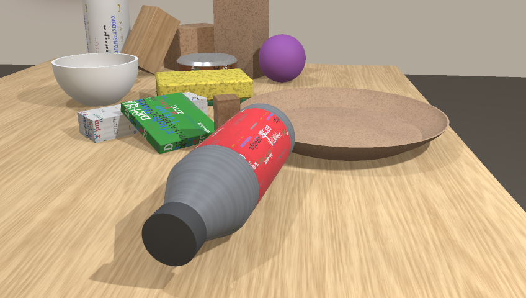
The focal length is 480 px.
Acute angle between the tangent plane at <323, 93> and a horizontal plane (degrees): 43
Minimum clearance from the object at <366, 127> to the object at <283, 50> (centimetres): 10
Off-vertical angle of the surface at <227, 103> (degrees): 1
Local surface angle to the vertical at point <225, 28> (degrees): 0
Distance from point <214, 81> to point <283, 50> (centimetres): 13
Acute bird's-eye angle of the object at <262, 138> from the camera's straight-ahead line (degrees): 16
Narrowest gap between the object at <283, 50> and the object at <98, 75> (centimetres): 17
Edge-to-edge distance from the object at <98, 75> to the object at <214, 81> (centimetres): 2
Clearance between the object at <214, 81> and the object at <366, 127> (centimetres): 4
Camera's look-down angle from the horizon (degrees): 21
